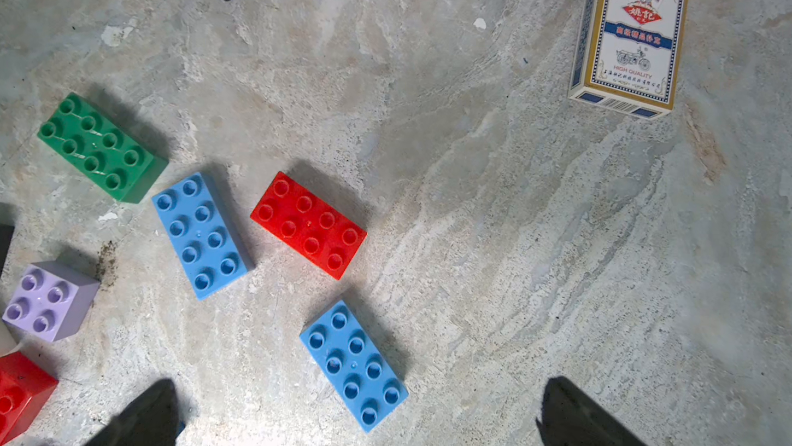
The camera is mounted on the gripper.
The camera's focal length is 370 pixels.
If the green brick at (102,151) gets towed away from the middle of the image, which side goes first, right or left? Format: JSON -> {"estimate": "left"}
Put a dot at the midpoint of the light blue brick at (368,386) and the green brick at (102,151): is the green brick at (102,151) to the dot's left or right? Format: JSON -> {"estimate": "left"}
Starting a slow downward pan at the top of the picture, which would a viewer see before the other: the light blue brick at (368,386) or the green brick at (102,151)? Format: JSON -> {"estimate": "the green brick"}
